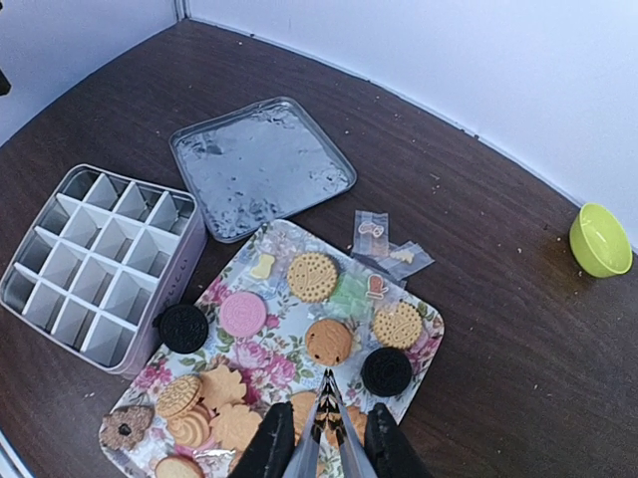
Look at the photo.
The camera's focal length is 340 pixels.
front-most of the lid located at (x=261, y=164), the golden cookie located at (x=329, y=342): The golden cookie
farther item, the spot at (x=462, y=21) vs the divided tin located at (x=150, y=344): The spot at (x=462, y=21)
the spot at (x=587, y=245) camera distance: 34.2 cm
